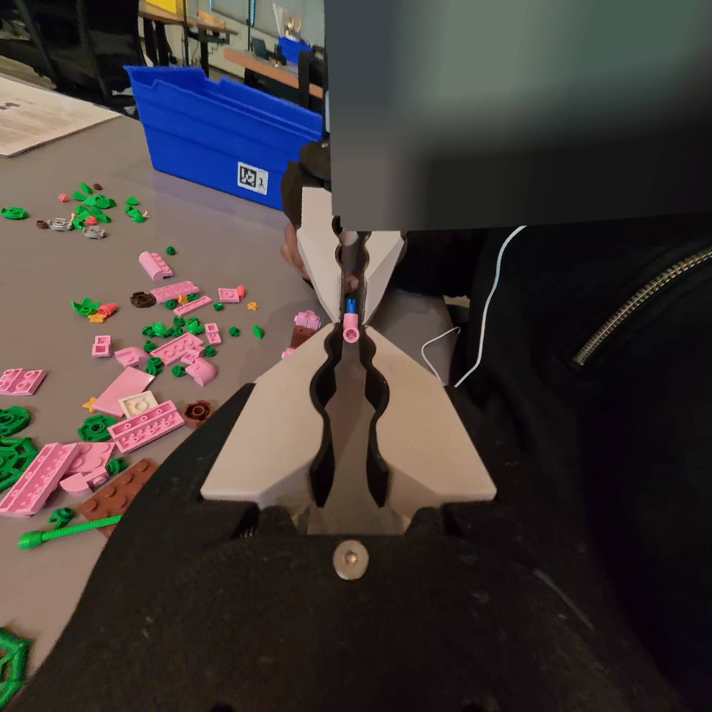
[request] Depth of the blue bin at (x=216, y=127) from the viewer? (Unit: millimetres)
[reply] 368 mm
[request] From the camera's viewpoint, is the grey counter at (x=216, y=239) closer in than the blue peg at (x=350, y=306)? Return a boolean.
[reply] false
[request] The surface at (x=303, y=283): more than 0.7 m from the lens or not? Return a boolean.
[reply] false
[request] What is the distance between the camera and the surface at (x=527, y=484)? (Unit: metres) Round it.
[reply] 0.07 m
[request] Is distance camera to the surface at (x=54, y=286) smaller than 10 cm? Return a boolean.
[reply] false
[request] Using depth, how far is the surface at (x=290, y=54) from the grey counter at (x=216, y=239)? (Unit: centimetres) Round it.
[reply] 220 cm
